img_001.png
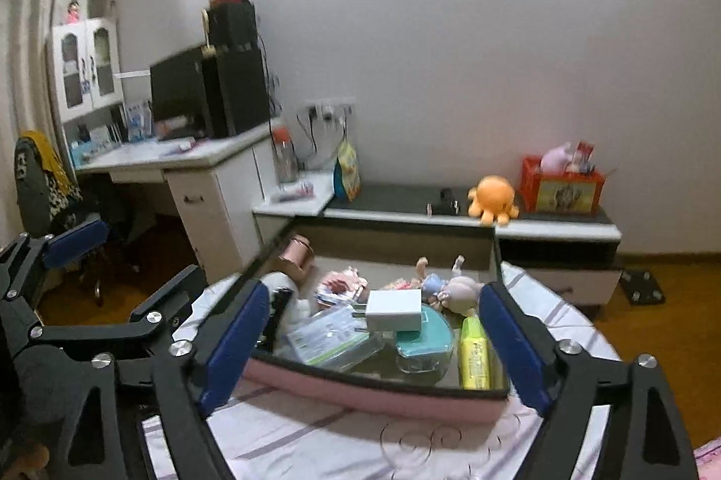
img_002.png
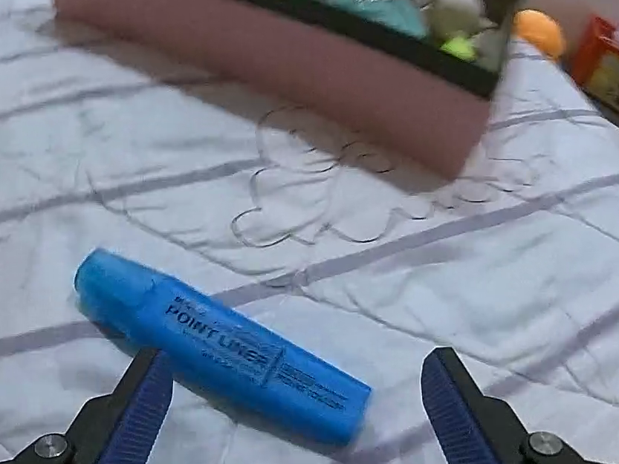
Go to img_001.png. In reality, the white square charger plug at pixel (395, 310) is 0.049 m wide.
